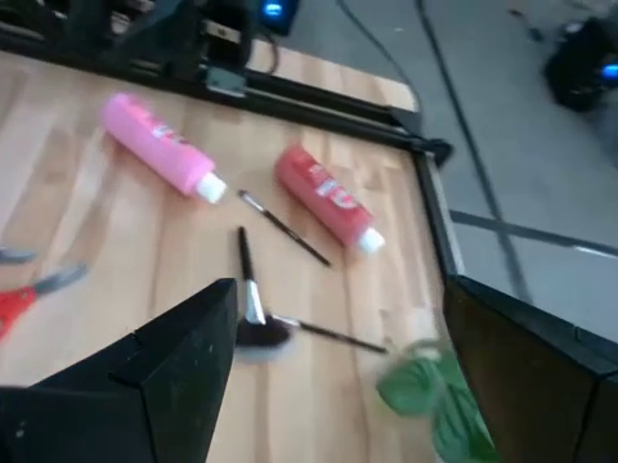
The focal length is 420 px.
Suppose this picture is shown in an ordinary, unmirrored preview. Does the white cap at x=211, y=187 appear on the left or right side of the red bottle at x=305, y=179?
left
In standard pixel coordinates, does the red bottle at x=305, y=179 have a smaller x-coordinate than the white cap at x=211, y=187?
no
